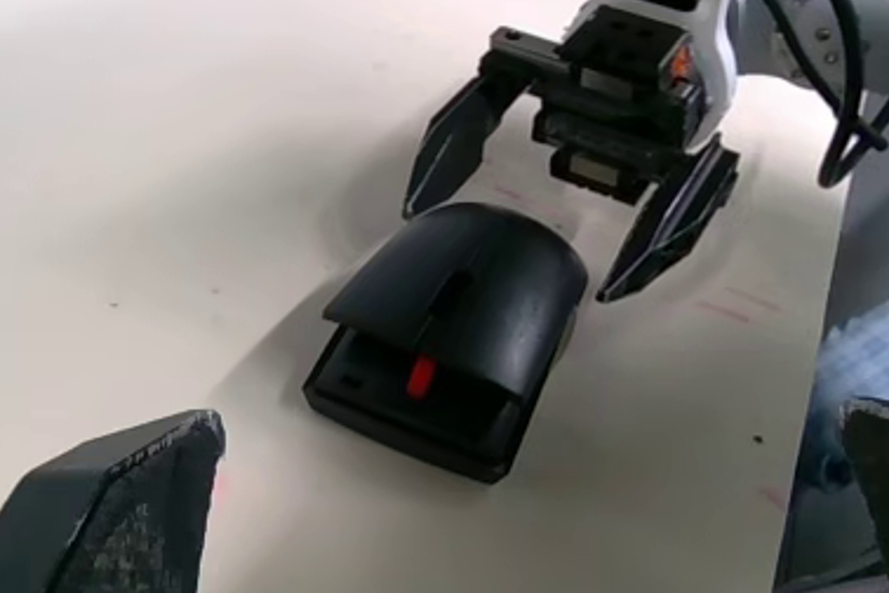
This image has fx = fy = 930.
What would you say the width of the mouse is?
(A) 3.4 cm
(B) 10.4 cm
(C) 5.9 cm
(C)
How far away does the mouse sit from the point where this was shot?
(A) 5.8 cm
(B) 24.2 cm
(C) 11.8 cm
(B)
